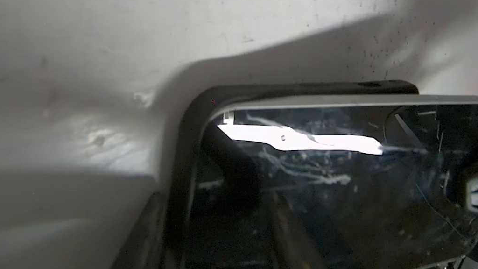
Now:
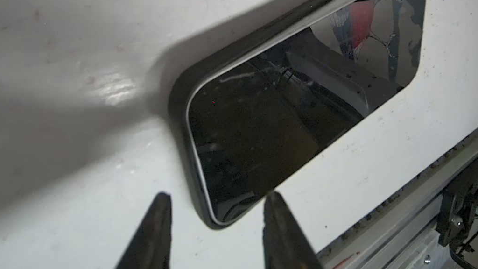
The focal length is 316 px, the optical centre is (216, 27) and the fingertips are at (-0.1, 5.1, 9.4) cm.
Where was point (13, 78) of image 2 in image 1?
[4, 145]
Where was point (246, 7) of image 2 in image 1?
[263, 49]
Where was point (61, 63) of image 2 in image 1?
[66, 122]
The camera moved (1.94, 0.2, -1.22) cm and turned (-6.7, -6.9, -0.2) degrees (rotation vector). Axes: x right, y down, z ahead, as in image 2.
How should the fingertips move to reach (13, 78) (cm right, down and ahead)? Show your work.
Same point in image 1: (4, 145)
Lens distortion: small
With the camera's turn undone = (4, 145) rotated by (6.7, 6.9, 0.2) degrees = (61, 98)
Shift in x = 61 − 13 = 48 px
Pixels from centre = 61 − 216 = -155 px
Depth = (focal length × move right − pixels from centre × move ahead) / shift = (316 × 1.94 − (-155) × (-1.22)) / 48 = (613.04 − 189.1) / 48 = 423.94 / 48 = 8.8 cm
Right of the camera = (x − centre x) × depth / focal length = (13 − 216) × 8.8 / 316 = -5.7 cm
Down from the camera = (y − centre y) × depth / focal length = (78 − 27) × 8.8 / 316 = 1.4 cm
From the fingertips = (right, down, depth) − fingertips = (-5.7, 1.4, 8.8) − (-0.1, 5.1, 9.4) = (-5.6, -3.7, -0.6) cm
Between the fingers? no
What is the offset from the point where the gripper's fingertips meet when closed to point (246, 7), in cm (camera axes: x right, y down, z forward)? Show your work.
Same point in image 1: (263, 49)
Lens distortion: small
With the camera's turn undone = (263, 49) rotated by (6.7, 6.9, 0.2) degrees = (303, 12)
Shift in x = 303 − 246 = 57 px
Pixels from centre = 303 − 216 = 87 px
Depth = (focal length × move right − pixels from centre × move ahead) / shift = (316 × 1.94 − 87 × (-1.22)) / 57 = (613.04 − (-106.14)) / 57 = 719.18 / 57 = 12.6 cm
Right of the camera = (x − centre x) × depth / focal length = (246 − 216) × 12.6 / 316 = 1.2 cm
Down from the camera = (y − centre y) × depth / focal length = (7 − 27) × 12.6 / 316 = -0.8 cm
From the fingertips = (right, down, depth) − fingertips = (1.2, -0.8, 12.6) − (-0.1, 5.1, 9.4) = (1.3, -5.9, 3.2) cm
Between the fingers? no
